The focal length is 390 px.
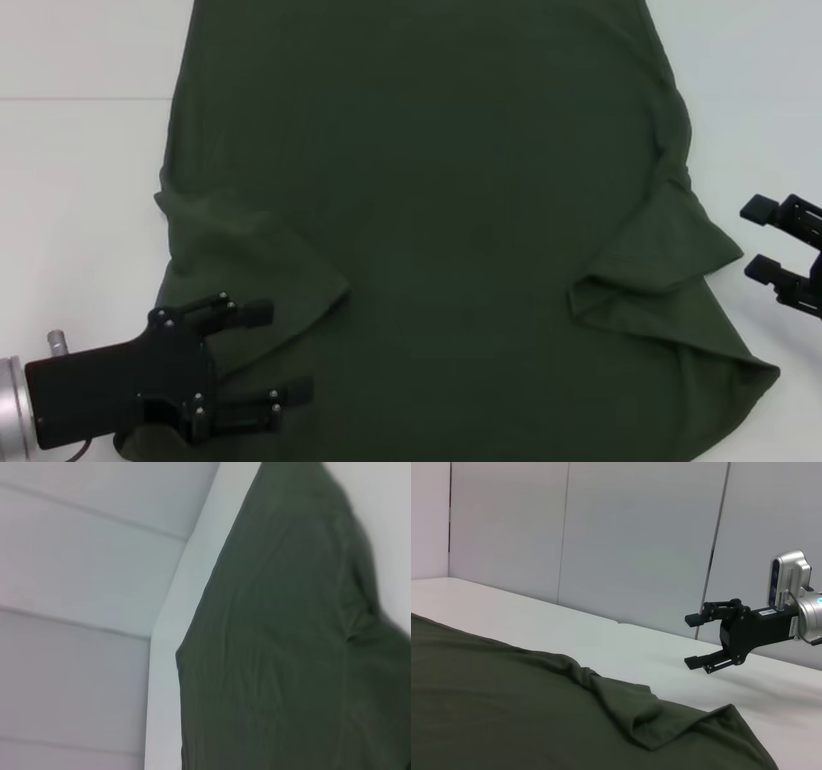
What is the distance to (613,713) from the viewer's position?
49.7cm

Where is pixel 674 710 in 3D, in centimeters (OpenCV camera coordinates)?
(8.1, 12.0, 51.0)

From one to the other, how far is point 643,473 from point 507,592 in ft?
1.605

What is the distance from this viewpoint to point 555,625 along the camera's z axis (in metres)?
0.853

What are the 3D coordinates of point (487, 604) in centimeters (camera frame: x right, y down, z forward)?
(-30.0, -3.5, 94.7)

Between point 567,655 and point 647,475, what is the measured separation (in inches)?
17.60

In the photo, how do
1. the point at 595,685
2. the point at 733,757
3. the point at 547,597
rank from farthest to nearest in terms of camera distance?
the point at 547,597 → the point at 595,685 → the point at 733,757

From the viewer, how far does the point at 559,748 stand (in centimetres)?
41.4

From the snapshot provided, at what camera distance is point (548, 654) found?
64.9 cm

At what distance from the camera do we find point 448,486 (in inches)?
43.27

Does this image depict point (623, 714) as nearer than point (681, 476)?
Yes

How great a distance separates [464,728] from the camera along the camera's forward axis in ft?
1.409

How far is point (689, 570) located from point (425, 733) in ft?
2.050

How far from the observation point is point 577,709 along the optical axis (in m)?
0.499

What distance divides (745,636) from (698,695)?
122 mm

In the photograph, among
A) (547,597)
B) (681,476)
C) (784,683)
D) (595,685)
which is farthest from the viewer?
(547,597)

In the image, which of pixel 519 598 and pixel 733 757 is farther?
pixel 519 598

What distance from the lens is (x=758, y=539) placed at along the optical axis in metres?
0.790

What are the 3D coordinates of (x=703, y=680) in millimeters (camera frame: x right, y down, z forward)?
(153, 102, 655)

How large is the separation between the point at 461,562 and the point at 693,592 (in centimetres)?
68.5

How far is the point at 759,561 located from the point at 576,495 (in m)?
0.453

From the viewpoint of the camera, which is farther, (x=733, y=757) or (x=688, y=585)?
(x=688, y=585)

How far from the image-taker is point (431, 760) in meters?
0.370
